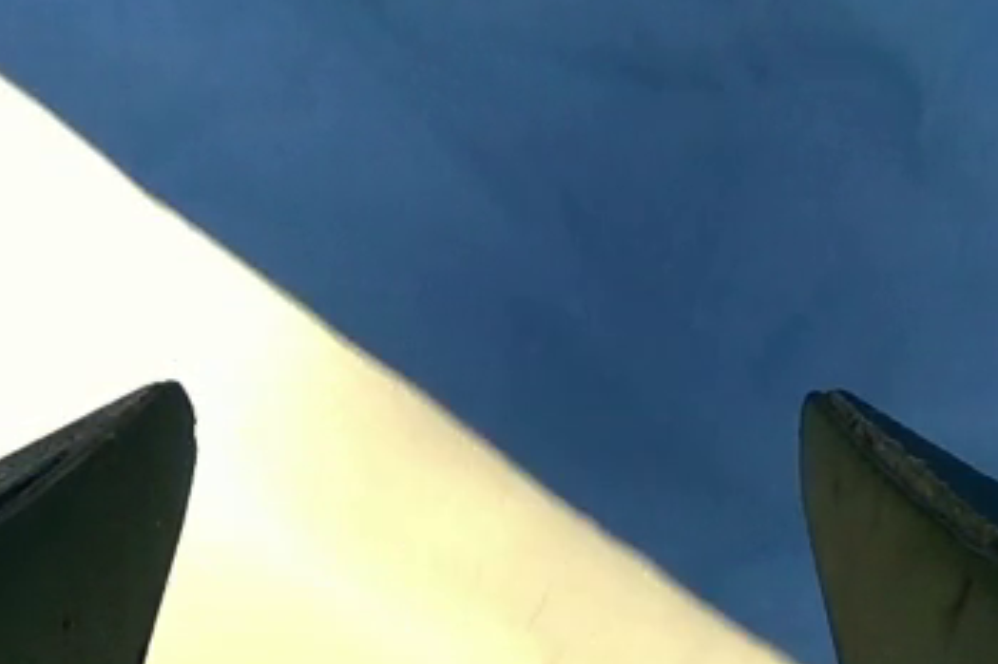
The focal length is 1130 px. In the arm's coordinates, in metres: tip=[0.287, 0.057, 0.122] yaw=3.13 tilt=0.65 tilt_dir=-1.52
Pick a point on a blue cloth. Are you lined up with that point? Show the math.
Blue cloth: at (691, 4)
Spot straight below the gripper: (542, 244)
Error right in the image ~ 0.030 m
Error up in the image ~ 0.053 m
Image right, in the arm's axes = (cos(yaw), sin(yaw)) = (cos(3.13), sin(3.13)) = (-1.000, 0.012)
Image up, in the arm's axes = (-sin(yaw), cos(yaw)) = (-0.012, -1.000)
Move = error right * image right + error up * image up = 0.030 * (-1.000, 0.012) + 0.053 * (-0.012, -1.000) = (-0.031, -0.053) m
Goal = tip + move = (0.287, 0.057) + (-0.031, -0.053) = (0.256, 0.004) m
Length of the move = sqrt((-0.031)**2 + (-0.053)**2) = 0.061 m
Lined up (within 0.02 m)? 0.061 >= 0.02, so no
